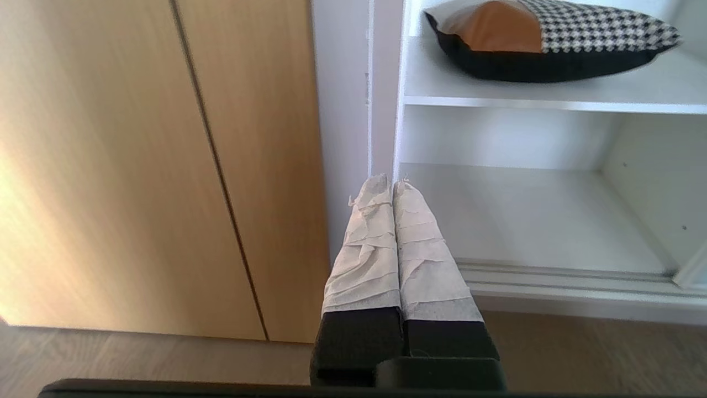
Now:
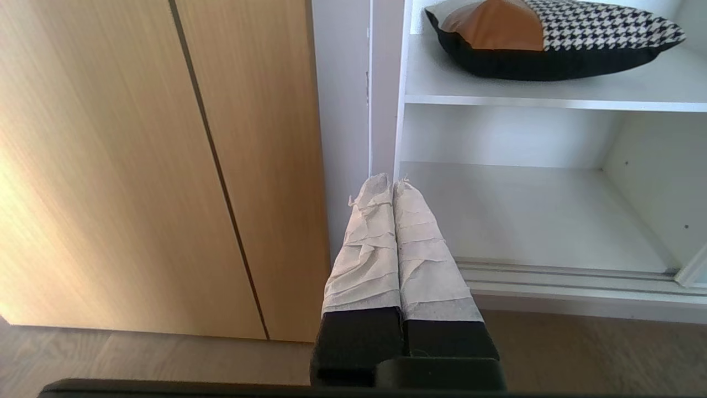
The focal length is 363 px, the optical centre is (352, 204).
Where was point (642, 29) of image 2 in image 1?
[639, 31]
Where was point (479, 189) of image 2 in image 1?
[478, 191]
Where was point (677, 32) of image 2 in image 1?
[674, 34]
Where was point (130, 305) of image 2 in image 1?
[130, 306]
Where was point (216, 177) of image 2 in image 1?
[216, 177]
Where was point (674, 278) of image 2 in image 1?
[672, 279]
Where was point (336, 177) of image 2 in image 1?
[336, 178]
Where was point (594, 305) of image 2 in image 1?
[592, 307]
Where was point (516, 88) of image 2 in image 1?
[515, 89]
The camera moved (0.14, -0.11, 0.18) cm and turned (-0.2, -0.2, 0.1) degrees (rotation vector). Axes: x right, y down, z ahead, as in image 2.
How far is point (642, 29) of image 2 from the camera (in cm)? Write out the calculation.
In image 1: (639, 31)
Lens distortion: small
Corrected for the turn = (639, 31) rotated by (0.2, 0.2, -0.1) degrees = (641, 28)
Disparity in x = 641 − 642 = -1 px, too small to triangulate
Depth ≈ 68.7 cm
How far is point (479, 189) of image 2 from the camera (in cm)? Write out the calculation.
In image 1: (478, 191)
Lens distortion: small
Corrected for the turn = (478, 191) rotated by (0.2, 0.2, -0.1) degrees = (479, 189)
Disparity in x = 479 − 479 = 0 px, too small to triangulate
Depth ≈ 124.4 cm
